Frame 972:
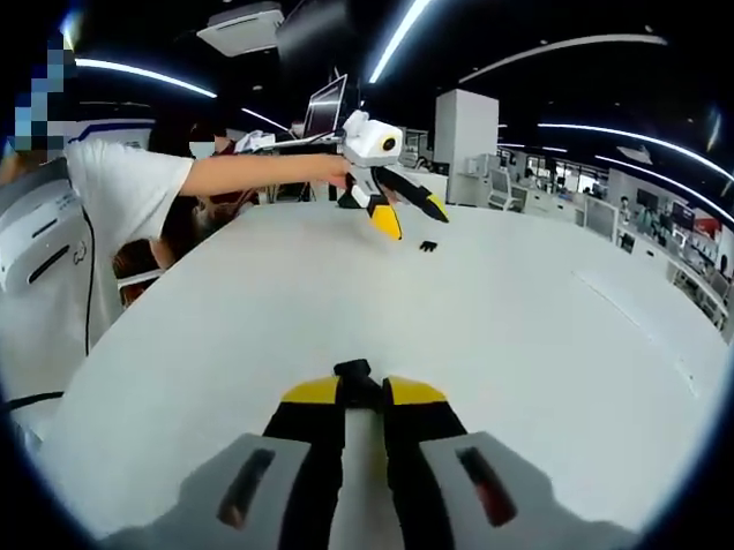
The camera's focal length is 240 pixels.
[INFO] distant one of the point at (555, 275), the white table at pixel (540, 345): The point at (555, 275)
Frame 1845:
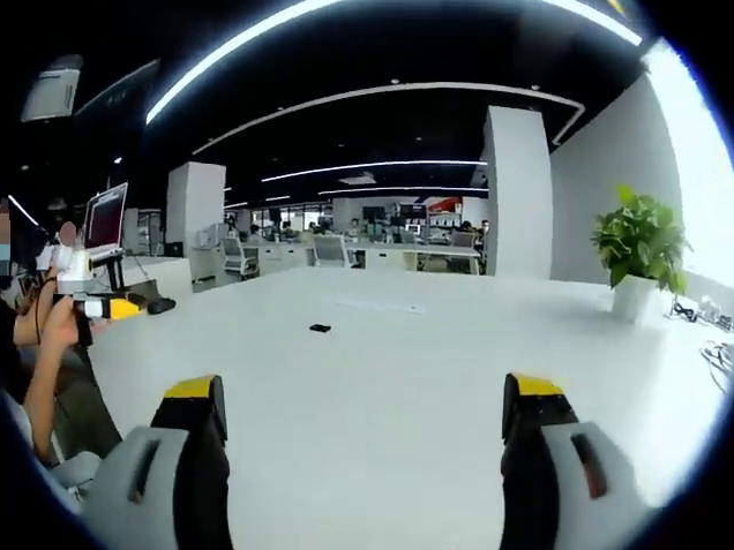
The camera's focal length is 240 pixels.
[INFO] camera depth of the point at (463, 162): 432.4 centimeters
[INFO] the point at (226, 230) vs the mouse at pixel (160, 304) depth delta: 331.2 centimeters
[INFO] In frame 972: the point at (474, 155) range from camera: 408.9 centimeters
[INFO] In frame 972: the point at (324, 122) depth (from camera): 72.7 centimeters
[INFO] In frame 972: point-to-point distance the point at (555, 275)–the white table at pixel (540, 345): 17.7 centimeters
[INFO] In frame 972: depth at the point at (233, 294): 20.4 centimeters
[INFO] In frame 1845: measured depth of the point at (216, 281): 367.8 centimeters
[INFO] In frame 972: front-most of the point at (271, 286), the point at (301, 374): The point at (301, 374)
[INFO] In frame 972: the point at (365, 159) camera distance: 32.1 centimeters
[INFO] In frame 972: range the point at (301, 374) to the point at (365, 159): 29.6 centimeters
